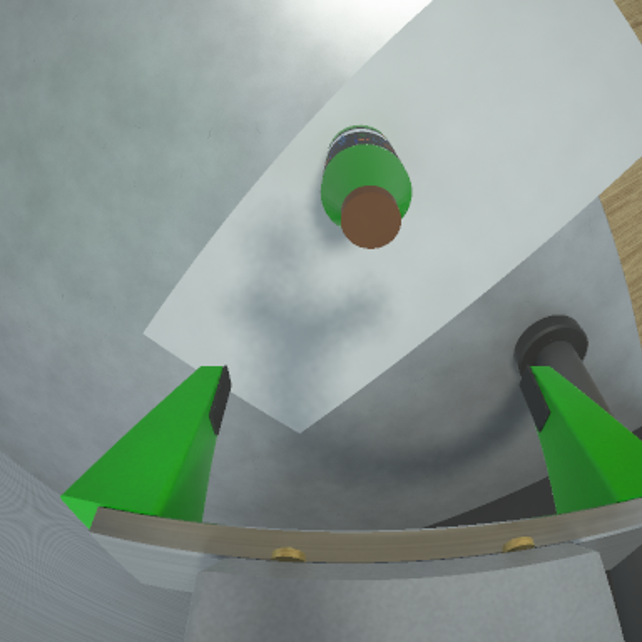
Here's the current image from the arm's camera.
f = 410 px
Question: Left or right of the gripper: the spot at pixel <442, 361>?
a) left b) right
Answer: b

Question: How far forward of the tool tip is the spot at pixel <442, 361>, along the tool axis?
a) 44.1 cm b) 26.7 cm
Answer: b

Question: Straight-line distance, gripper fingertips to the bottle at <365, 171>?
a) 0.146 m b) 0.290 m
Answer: a

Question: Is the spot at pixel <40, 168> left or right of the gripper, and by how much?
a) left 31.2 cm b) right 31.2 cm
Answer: a

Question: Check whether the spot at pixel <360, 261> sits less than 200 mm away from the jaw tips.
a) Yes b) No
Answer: b

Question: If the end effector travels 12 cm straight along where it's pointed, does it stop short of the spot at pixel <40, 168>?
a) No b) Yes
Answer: b

